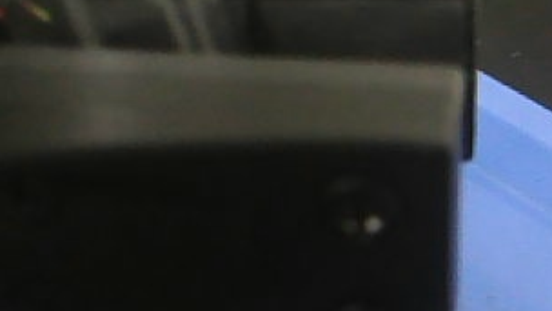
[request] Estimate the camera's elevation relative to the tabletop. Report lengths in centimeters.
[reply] The camera is at 33.8 cm.
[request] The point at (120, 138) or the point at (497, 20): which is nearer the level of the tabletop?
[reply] It's the point at (497, 20).
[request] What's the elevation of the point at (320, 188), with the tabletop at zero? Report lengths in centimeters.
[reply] It's 27.8 cm up.
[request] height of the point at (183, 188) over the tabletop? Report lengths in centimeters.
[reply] Its height is 27.8 cm.
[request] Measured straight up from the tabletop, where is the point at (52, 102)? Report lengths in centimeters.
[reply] Its height is 27.9 cm.
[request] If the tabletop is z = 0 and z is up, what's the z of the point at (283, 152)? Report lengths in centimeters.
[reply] Its height is 28.1 cm.
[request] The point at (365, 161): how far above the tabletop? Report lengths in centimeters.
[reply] It's 28.0 cm up.
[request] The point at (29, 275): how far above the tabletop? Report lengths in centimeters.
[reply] It's 27.0 cm up.
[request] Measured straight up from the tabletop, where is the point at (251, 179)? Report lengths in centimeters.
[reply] It's 27.9 cm up.
